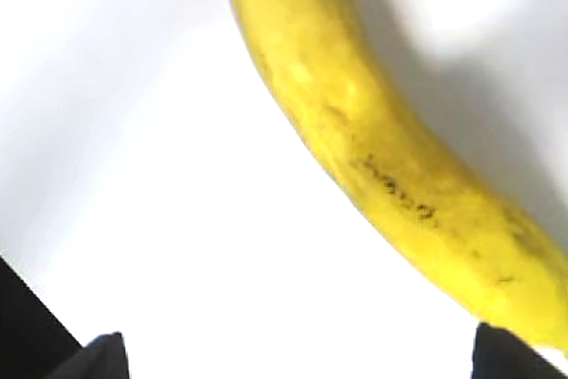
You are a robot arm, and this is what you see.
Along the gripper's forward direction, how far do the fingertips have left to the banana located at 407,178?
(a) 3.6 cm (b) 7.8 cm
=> b
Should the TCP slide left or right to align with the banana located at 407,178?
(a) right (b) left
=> a
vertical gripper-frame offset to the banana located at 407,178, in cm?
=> up by 1.2 cm
